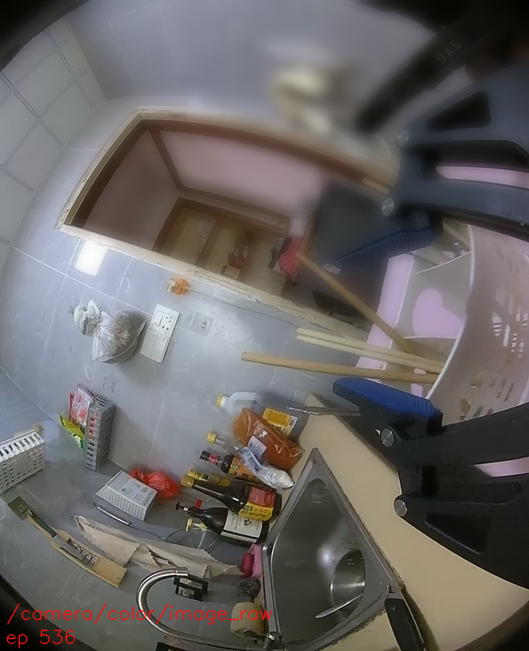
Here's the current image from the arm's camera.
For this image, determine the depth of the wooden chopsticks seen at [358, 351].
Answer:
7.0 inches
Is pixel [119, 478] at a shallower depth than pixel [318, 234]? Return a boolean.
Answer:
True
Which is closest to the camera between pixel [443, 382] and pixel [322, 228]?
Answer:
Pixel [443, 382]
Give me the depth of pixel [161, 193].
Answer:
78.4 inches
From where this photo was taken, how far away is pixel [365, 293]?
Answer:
55.9 inches
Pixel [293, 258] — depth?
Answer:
72.1 inches
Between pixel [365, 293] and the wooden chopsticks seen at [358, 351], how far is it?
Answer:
53.1 inches
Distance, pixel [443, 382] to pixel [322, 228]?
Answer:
47.8 inches
